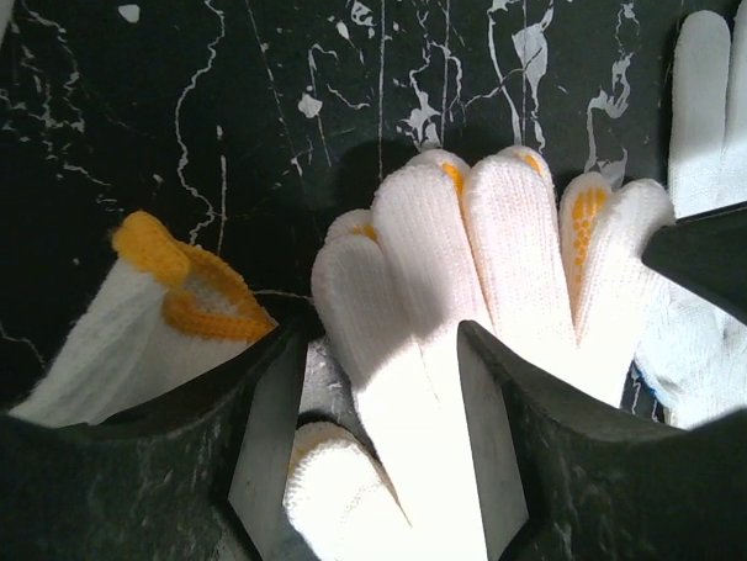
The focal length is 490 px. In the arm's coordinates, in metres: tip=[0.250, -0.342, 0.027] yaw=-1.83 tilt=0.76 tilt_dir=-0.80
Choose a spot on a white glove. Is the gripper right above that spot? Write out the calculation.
White glove: pixel (702, 358)
Spot straight below the gripper: (381, 330)
Gap right in the picture ≈ 0.174 m
Gap up in the picture ≈ -0.043 m
Picture right, in the arm's axes = (cos(yaw), sin(yaw)) = (cos(-1.83), sin(-1.83)) = (-0.256, -0.967)
Picture up, in the arm's axes = (-sin(yaw), cos(yaw)) = (0.967, -0.256)
Move = gap right × picture right + gap up × picture up = 0.174 × (-0.256, -0.967) + (-0.043) × (0.967, -0.256) = (-0.086, -0.157) m
New position = tip + move = (0.250, -0.342) + (-0.086, -0.157) = (0.164, -0.499) m
Length of the move = √((-0.086)² + (-0.157)²) = 0.179 m
Lined up (within 0.02 m)? 0.179 ≥ 0.02, so no
